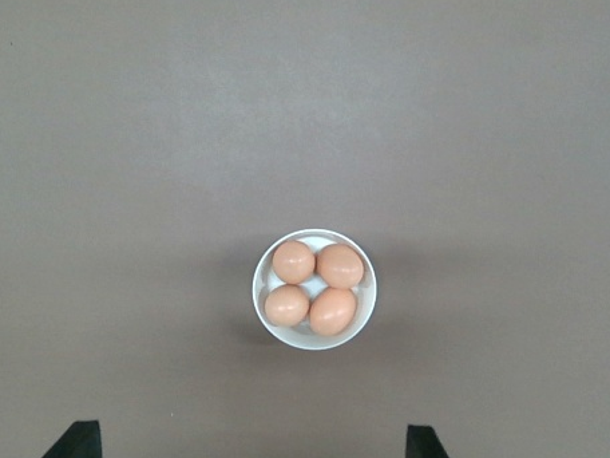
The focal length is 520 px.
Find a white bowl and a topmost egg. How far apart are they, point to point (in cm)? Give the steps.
White bowl: pixel (302, 338), depth ≈ 52.0 cm
Topmost egg: pixel (293, 261), depth ≈ 49.2 cm
Difference in the image plane ≈ 7.8 cm
Depth difference = 52.0 - 49.2 = 2.8 cm
Straight-line distance = √(difference in the image plane² + depth difference²) = √(7.8² + 2.8²) = 8.3 cm
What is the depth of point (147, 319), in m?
0.554
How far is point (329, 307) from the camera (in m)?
0.503
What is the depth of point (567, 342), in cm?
55.4
